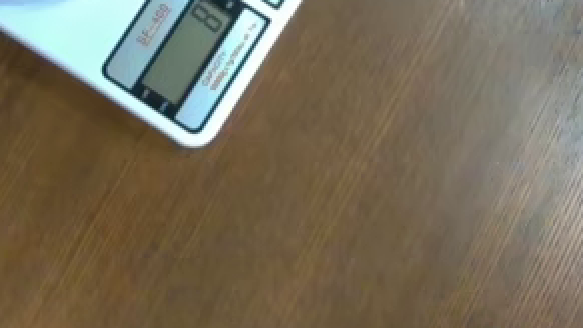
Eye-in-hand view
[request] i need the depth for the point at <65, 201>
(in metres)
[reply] 0.307 m
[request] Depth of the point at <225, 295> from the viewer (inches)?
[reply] 12.4 in
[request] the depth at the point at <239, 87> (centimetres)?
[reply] 31.2 cm
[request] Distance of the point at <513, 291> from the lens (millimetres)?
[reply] 340 mm
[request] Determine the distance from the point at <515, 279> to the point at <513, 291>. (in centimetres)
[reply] 0.6 cm
